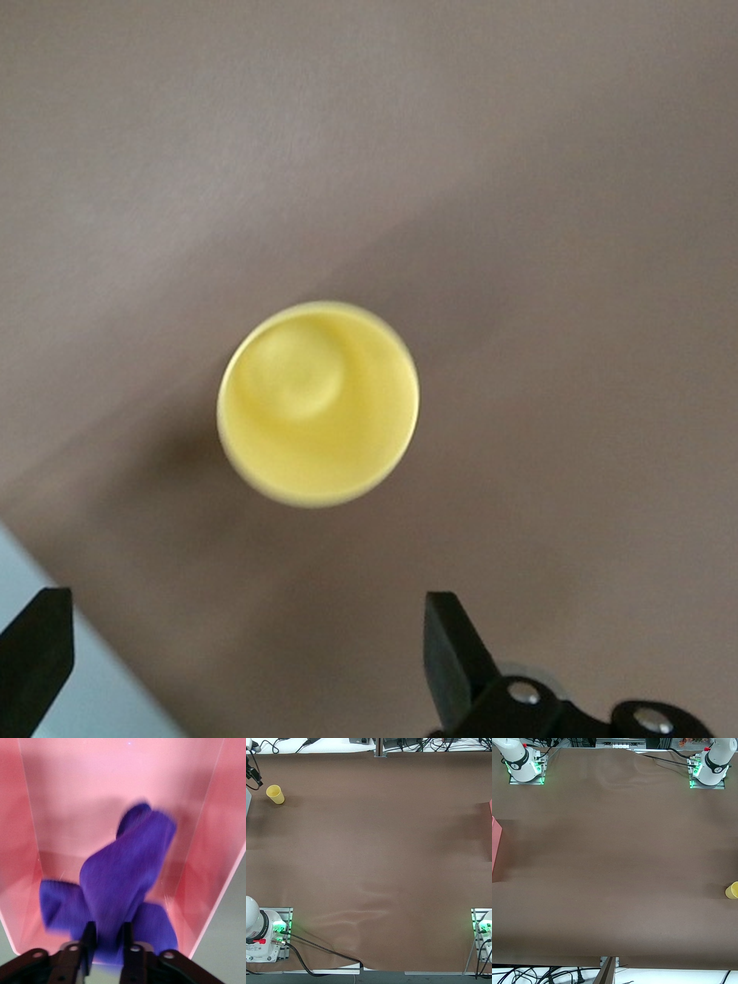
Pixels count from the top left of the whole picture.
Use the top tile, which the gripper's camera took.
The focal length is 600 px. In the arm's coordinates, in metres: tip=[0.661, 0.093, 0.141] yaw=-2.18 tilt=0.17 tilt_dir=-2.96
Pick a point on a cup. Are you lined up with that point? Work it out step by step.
Cup: pixel (317, 402)
Spot straight below the gripper: (235, 438)
Offset right in the picture: about 0.042 m
Offset up in the picture: about 0.018 m
Picture right, in the arm's axes = (cos(yaw), sin(yaw)) = (cos(-2.18), sin(-2.18)) = (-0.572, -0.820)
Picture up, in the arm's axes = (-sin(yaw), cos(yaw)) = (0.820, -0.572)
Move = offset right * picture right + offset up * picture up = 0.042 * (-0.572, -0.820) + 0.018 * (0.820, -0.572) = (-0.009, -0.045) m
New position = tip + move = (0.661, 0.093) + (-0.009, -0.045) = (0.652, 0.048) m
Length of the move = sqrt((-0.009)^2 + (-0.045)^2) = 0.046 m
Lined up (within 0.02 m)? 0.046 >= 0.02, so no
